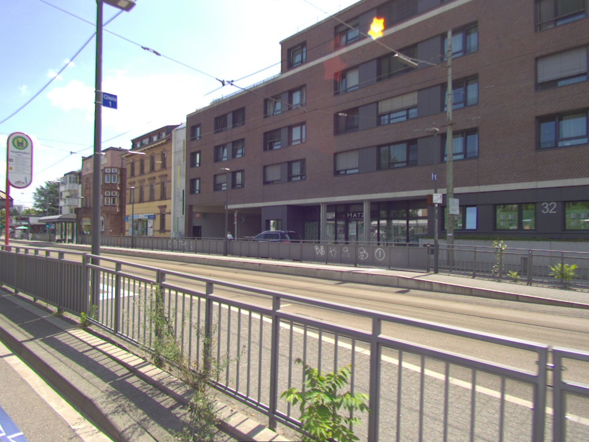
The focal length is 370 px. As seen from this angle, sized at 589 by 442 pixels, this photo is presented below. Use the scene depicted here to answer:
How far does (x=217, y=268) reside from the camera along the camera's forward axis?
16.3 m

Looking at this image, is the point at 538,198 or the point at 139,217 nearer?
the point at 538,198

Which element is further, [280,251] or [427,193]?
[427,193]

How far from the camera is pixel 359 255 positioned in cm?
1433

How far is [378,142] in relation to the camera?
24.6m

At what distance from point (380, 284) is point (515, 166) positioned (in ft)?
41.9

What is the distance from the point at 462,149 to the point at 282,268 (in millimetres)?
13847

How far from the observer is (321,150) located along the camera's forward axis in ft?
91.8

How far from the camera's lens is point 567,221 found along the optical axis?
18.2m

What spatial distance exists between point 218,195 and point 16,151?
27.9 metres

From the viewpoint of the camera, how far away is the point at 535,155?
61.6 feet

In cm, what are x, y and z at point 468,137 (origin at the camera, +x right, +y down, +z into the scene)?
(986, -459, 2137)

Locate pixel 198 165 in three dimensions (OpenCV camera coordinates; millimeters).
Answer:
(-10582, -5924, 39962)

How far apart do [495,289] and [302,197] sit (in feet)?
67.7

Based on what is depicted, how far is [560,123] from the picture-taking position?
18640mm

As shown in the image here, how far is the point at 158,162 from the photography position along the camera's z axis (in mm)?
45912

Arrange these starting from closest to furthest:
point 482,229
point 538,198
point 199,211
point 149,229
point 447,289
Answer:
point 447,289, point 538,198, point 482,229, point 199,211, point 149,229

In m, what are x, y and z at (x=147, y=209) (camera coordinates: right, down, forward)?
(-19.54, -1.50, 47.72)

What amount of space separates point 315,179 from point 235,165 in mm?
10119

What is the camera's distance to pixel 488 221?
20.3 meters

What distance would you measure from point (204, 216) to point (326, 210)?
61.0 feet

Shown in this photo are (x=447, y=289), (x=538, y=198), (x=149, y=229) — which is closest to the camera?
(x=447, y=289)

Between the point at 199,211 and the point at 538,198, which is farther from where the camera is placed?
the point at 199,211
